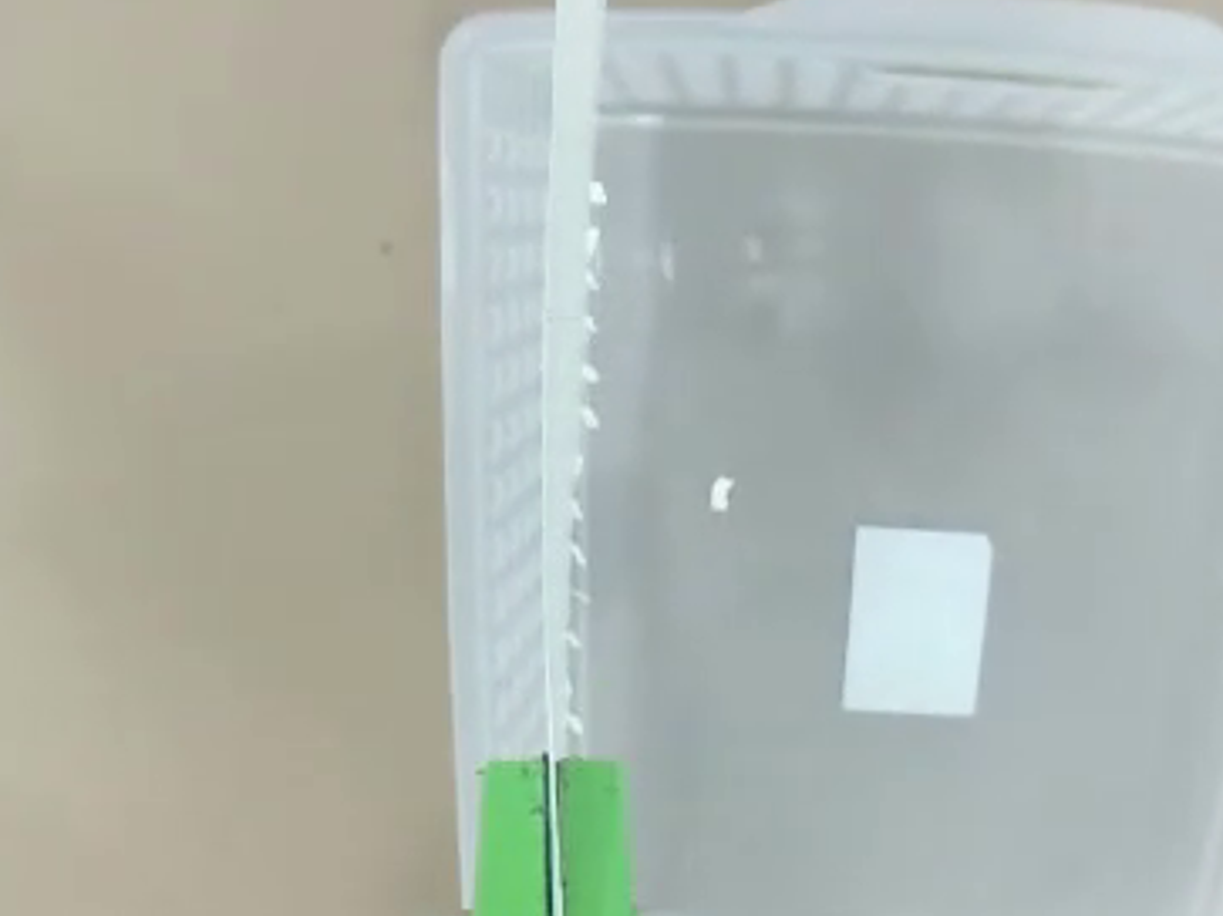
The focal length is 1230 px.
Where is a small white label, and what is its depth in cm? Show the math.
Location: (918, 621)
Edge pixels: (851, 617), (986, 628)
Size in the image = sqrt((986 - 851)^2 + (628 - 617)^2) = 135 px
True size ≈ 3.5 cm
Depth = focal length * true size / size in the image = 1230 * 3.5 / 135 = 31.9 cm
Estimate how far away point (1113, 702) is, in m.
0.310
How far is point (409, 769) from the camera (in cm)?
33.7
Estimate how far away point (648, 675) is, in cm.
31.9
